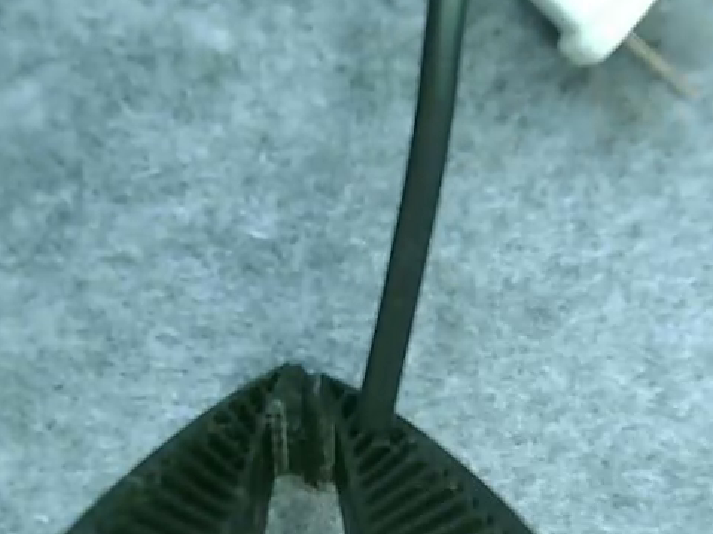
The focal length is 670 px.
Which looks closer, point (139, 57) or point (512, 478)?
point (139, 57)

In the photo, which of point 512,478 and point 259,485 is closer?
point 259,485

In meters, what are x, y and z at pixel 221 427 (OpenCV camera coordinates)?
(-0.020, 0.024, 0.101)

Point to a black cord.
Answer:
[416,206]

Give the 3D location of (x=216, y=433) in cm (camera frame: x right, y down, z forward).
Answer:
(-2.1, 2.5, 10.0)

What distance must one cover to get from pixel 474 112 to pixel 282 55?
3.0 centimetres

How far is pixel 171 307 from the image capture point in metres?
0.112

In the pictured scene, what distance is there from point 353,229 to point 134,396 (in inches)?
1.92

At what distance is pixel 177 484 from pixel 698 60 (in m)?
0.096

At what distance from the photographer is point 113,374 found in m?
0.116

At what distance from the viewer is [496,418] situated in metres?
0.119

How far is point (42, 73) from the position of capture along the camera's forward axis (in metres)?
0.099

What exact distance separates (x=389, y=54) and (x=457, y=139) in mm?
16

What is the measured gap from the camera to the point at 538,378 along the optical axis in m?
0.117

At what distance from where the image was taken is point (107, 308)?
112 millimetres

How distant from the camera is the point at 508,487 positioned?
0.124m

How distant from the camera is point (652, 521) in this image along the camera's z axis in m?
0.126

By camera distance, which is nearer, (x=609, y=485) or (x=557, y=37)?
(x=557, y=37)
